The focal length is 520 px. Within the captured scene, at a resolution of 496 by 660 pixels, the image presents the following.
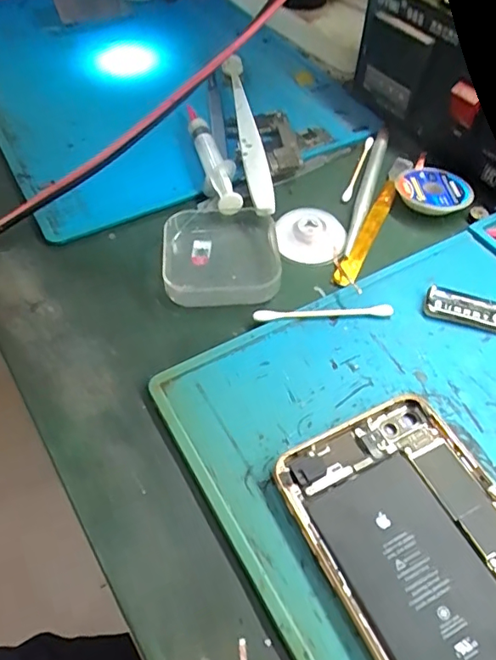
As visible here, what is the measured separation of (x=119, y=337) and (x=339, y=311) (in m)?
0.112

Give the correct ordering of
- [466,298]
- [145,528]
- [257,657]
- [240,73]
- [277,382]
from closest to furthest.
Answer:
[257,657]
[145,528]
[277,382]
[466,298]
[240,73]

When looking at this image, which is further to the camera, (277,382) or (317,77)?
(317,77)

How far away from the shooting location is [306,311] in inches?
10.66

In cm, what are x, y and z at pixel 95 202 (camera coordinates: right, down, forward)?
(-9.3, -7.8, 32.0)

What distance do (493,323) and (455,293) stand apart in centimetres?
2.4

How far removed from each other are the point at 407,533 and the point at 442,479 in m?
0.028

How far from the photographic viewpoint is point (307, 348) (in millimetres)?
257

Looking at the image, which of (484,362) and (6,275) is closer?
(484,362)

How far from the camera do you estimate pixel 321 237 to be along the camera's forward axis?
11.74 inches

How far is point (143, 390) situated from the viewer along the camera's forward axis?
24.3 cm

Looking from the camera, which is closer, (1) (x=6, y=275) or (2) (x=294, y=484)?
(2) (x=294, y=484)

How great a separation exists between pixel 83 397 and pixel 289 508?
0.105 m

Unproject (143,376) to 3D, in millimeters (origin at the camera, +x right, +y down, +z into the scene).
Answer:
(-49, 22, 247)

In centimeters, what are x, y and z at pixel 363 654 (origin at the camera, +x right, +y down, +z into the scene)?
(3.9, 11.1, 17.8)

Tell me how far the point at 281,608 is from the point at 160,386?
10.7 cm

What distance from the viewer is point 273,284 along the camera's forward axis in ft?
0.890

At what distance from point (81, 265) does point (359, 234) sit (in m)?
0.159

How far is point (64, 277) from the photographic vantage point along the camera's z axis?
28.4 cm

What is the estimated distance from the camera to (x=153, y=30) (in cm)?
45.3

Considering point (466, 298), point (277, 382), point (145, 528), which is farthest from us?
point (466, 298)

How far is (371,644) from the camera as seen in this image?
0.178m

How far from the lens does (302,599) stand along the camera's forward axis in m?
0.190
